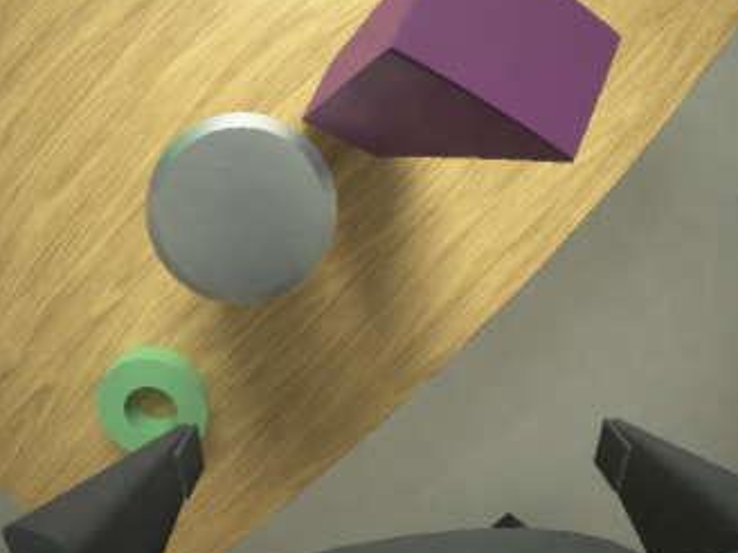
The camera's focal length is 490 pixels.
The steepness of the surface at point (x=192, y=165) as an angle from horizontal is 0 degrees.
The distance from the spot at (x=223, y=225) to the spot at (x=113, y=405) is 18 centimetres.
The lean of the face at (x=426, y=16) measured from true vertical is 90 degrees.
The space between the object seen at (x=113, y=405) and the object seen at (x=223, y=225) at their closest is 8 centimetres.
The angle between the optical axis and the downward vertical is 19 degrees.
